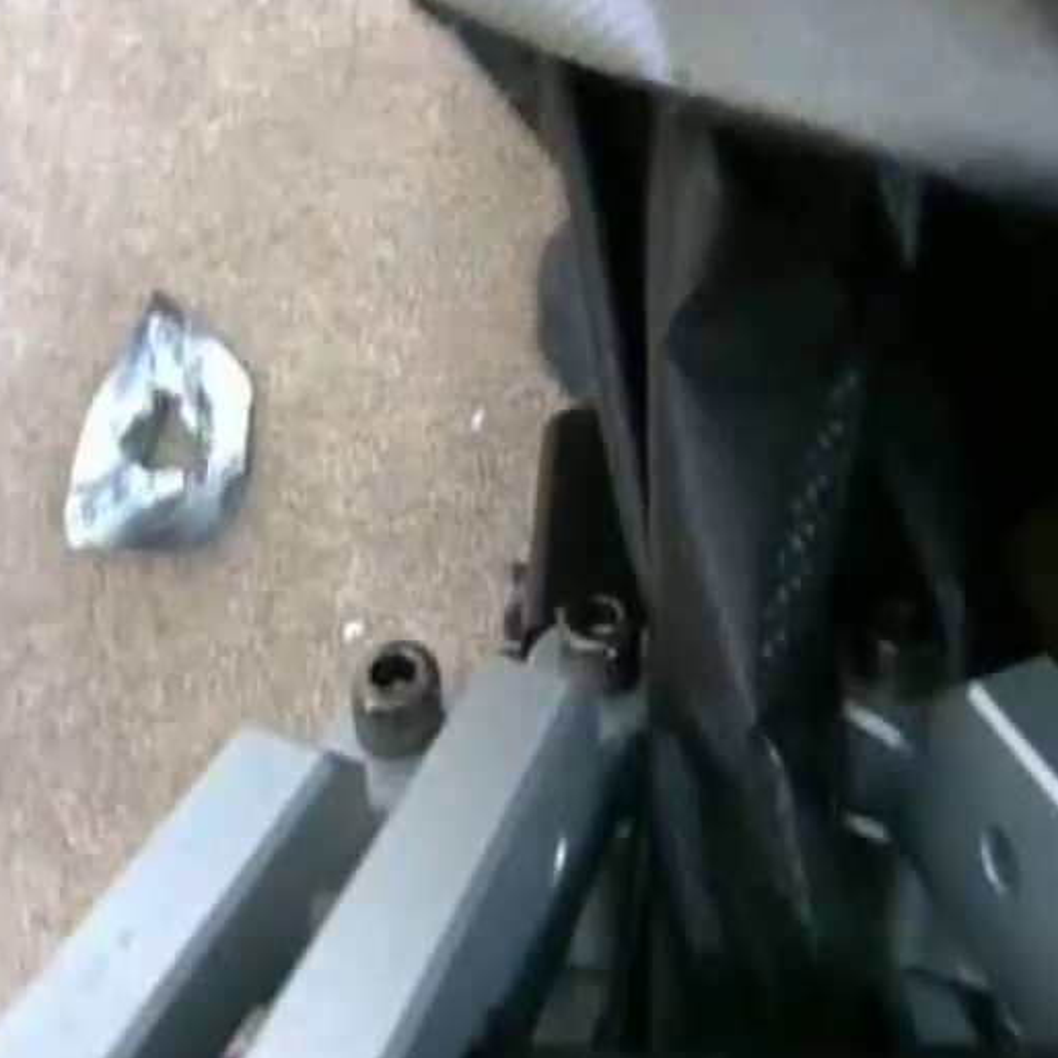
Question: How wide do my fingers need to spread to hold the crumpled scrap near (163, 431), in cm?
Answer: 5.0 cm

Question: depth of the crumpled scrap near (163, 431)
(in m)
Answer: 0.314 m

